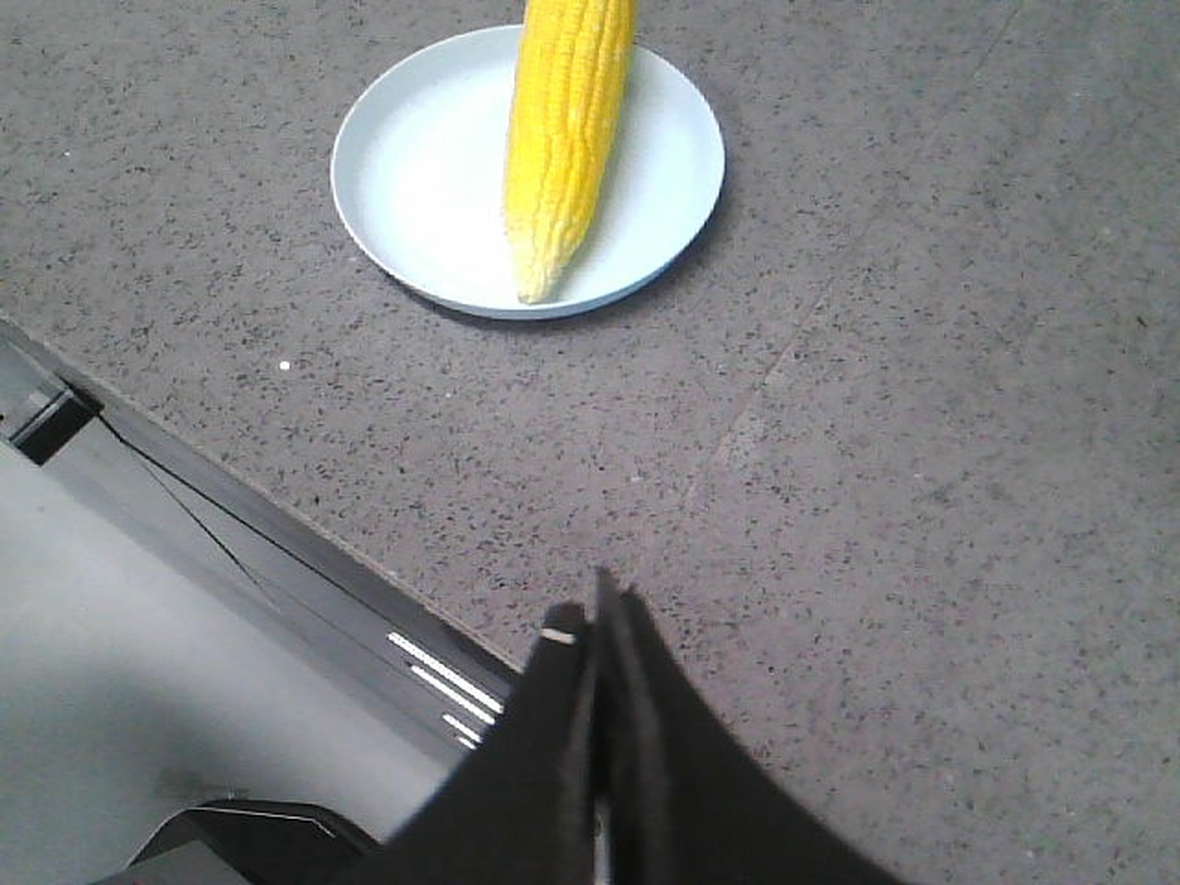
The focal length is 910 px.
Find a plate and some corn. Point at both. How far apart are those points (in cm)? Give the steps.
Plate: at (424, 133), depth ≈ 45.9 cm
Corn: at (576, 41), depth ≈ 41.6 cm
Gap in the image plane ≈ 8.2 cm
Depth gap = 45.9 - 41.6 = 4.3 cm
Straight-line distance = sqrt(gap in the image plane^2 + depth gap^2) = sqrt(8.2^2 + 4.3^2) = 9.3 cm
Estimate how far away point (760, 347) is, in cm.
39.4
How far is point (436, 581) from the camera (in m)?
0.342
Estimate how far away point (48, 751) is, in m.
1.073
